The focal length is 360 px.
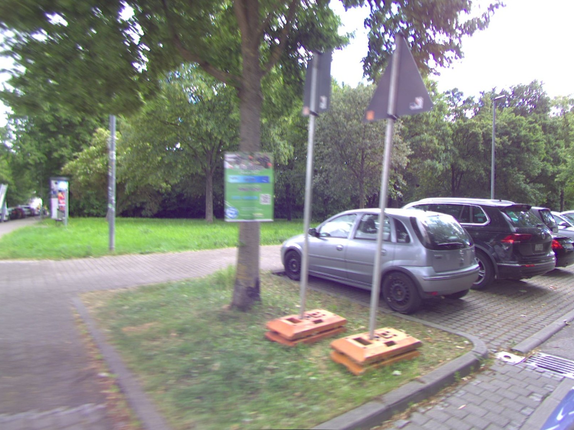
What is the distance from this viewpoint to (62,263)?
7440 millimetres

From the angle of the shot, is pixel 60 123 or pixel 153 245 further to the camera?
pixel 60 123

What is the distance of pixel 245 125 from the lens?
447 cm

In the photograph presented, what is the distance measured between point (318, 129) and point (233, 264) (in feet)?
15.2

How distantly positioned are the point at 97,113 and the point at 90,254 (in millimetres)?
3474

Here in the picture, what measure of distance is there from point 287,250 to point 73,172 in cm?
2816

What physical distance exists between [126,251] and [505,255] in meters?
8.26

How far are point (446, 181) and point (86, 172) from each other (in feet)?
117

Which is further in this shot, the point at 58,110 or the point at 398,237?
the point at 58,110

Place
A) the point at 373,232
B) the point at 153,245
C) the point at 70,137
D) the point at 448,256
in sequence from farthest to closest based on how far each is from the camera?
the point at 70,137
the point at 153,245
the point at 373,232
the point at 448,256

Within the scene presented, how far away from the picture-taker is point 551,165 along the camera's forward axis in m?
33.1

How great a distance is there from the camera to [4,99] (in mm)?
4572

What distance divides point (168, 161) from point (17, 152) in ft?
75.0

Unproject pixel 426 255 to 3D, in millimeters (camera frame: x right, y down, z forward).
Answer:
(1901, 532, 4787)

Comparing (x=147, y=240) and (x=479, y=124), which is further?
(x=479, y=124)

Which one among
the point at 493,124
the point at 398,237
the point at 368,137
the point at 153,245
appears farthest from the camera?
the point at 493,124

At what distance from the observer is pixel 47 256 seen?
8.04 meters

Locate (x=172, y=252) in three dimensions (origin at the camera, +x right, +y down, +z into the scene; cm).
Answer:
(-288, 92, 908)

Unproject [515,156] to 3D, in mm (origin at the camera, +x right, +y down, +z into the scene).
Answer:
(20376, -5044, 31070)

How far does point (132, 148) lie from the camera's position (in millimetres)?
23167

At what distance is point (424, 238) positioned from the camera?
16.0 ft

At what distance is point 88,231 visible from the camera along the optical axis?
12383mm

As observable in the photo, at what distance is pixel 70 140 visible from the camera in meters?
37.9
